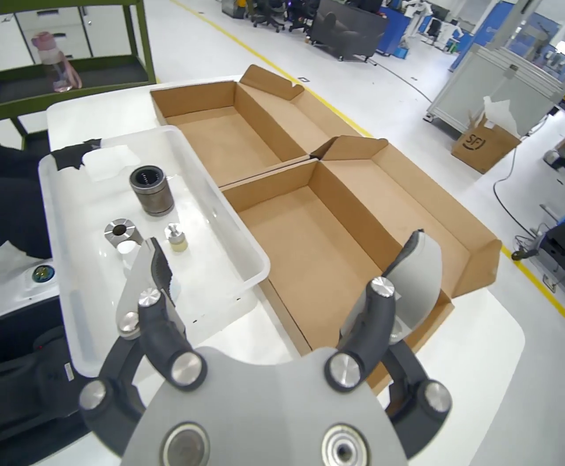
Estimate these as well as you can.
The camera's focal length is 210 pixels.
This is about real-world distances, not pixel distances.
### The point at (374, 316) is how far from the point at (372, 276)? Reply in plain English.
Best guess: 12.8 inches.

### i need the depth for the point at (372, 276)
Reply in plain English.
The point at (372, 276) sits about 14.3 inches away.

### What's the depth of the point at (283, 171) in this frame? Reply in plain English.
Around 14.9 inches.

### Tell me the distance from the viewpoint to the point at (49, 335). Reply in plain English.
Estimated at 19.1 inches.

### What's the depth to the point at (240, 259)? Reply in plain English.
Close to 12.1 inches.

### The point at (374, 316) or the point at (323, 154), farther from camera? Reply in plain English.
The point at (323, 154) is further away.

